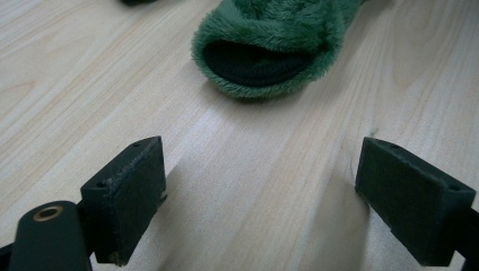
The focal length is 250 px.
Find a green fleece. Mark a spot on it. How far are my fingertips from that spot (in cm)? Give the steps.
Where the fingertips would meet: at (260, 151), depth ≈ 11.4 cm
Green fleece: at (289, 31), depth ≈ 10.1 cm
Ahead = object depth - fingertip depth = 10.1 - 11.4 = -1.3 cm
Right of the fingertips ≈ 1.1 cm
Down from the fingertips ≈ -5.1 cm
Distance = sqrt(ahead^2 + right^2 + down^2) = sqrt((-1.3)^2 + 1.1^2 + (-5.1)^2) = 5.4 cm
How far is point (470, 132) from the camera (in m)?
0.12
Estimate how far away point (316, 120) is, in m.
0.12
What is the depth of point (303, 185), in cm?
10.3
